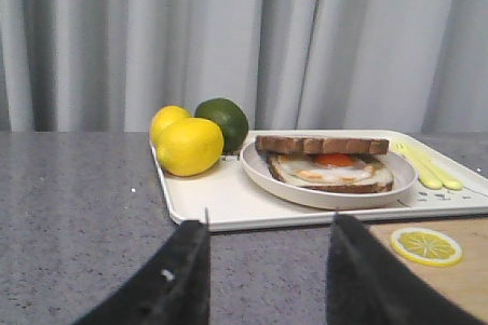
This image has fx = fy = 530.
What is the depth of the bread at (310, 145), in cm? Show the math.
Actual span ≈ 15.2 cm
Edges: (255, 144), (388, 147)
Span in pixels = √((388 − 255)² + (147 − 144)²) = 133 px
Depth = focal length × actual span ÷ span in pixels = 530 × 15.2 ÷ 133 = 60.6 cm
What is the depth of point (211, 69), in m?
0.754
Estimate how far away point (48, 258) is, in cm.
41.6
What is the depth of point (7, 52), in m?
0.667
